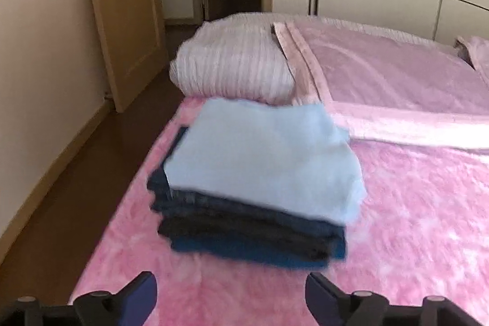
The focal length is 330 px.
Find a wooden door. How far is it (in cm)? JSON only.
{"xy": [122, 1], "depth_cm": 169.3}
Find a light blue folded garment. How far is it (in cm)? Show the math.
Pixel: (265, 155)
Edges: (186, 133), (361, 171)
Size in the image = √((361 − 186)² + (171 − 133)²) = 179 px
Real size ≈ 27.2 cm
Depth = focal length × real size / size in the image = 330 × 27.2 / 179 = 50.1 cm
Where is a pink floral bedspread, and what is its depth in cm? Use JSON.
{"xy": [439, 233], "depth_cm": 60.3}
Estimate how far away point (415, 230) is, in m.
0.613
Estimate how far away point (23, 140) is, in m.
1.286
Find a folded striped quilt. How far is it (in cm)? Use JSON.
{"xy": [233, 61], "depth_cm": 86.0}
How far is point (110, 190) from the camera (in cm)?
147.5
